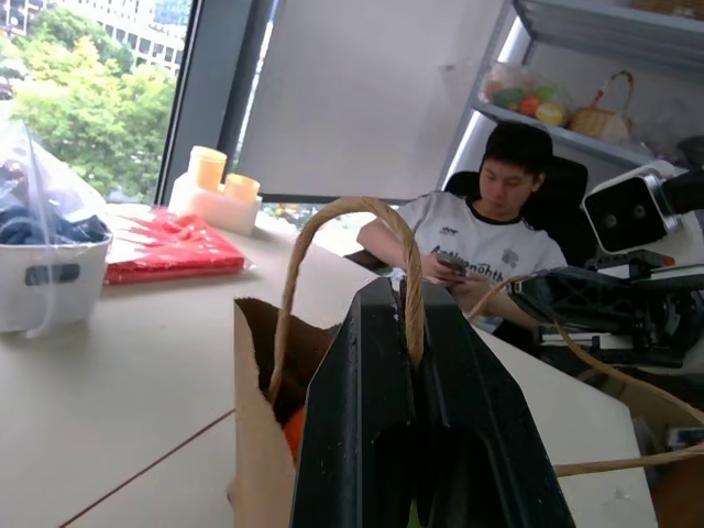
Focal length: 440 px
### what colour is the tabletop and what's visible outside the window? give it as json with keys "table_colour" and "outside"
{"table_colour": "white", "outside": "trees and buildings"}

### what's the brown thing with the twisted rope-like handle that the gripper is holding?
a paper bag

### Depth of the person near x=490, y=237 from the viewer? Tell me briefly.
Its depth is about 46.2 inches.

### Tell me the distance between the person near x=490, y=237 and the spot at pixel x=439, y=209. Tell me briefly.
6.3 inches or so.

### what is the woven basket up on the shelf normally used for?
it's used for holding or carrying things like fruit.

